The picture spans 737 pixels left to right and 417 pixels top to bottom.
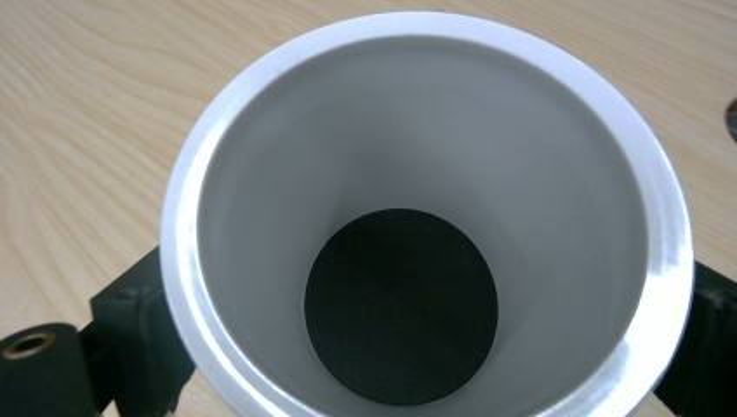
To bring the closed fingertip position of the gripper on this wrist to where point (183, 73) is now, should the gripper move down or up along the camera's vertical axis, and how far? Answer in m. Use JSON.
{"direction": "up", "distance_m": 0.082}

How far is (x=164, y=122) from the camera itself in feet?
0.644

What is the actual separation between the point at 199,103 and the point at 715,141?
0.255 meters

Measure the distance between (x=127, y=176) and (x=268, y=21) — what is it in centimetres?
12.1

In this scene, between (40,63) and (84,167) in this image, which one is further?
(40,63)

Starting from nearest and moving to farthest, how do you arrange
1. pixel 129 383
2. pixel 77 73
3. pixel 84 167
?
pixel 129 383
pixel 84 167
pixel 77 73

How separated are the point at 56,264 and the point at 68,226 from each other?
0.060 ft

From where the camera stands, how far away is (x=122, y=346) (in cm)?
6.4

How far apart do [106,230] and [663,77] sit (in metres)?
0.283

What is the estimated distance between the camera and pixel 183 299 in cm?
6.1

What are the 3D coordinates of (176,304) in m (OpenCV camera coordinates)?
(-0.031, 0.016, 0.061)

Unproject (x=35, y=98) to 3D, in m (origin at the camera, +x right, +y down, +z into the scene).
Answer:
(-0.185, -0.061, 0.209)

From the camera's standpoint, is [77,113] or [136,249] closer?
[136,249]

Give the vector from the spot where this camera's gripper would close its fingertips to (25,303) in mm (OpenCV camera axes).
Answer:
(-152, 33, 44)

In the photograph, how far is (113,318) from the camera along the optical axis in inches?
2.49

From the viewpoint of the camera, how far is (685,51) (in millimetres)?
201

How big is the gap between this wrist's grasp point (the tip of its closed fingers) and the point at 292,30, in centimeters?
16.5

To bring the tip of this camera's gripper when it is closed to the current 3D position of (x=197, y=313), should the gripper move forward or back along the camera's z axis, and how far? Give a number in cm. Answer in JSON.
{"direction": "back", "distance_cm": 5.2}

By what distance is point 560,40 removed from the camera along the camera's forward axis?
0.684 feet

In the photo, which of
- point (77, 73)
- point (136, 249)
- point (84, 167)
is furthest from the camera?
point (77, 73)

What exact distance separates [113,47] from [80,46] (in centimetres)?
2.1

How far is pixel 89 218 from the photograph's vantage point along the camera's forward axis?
17.3 centimetres

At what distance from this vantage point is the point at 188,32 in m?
0.226

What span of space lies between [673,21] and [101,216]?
31.6 cm

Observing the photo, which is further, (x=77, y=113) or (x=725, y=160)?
(x=77, y=113)

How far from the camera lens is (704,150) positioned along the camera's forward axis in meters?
0.174

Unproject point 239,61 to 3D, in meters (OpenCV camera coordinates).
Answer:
(-0.073, -0.083, 0.213)
